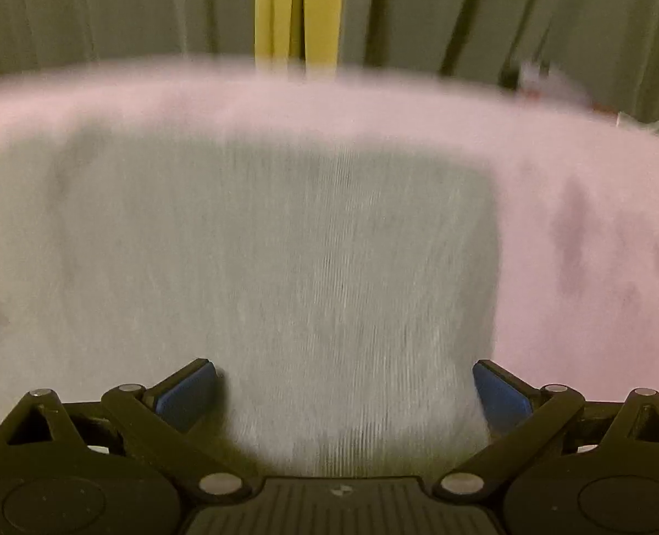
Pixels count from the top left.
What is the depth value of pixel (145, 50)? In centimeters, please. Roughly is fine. 105cm
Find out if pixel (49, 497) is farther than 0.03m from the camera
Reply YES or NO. YES
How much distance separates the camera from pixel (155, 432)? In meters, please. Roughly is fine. 0.07m
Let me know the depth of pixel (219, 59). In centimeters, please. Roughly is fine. 108cm
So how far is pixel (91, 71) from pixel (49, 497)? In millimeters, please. 1445mm
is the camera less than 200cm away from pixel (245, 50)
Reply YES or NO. YES
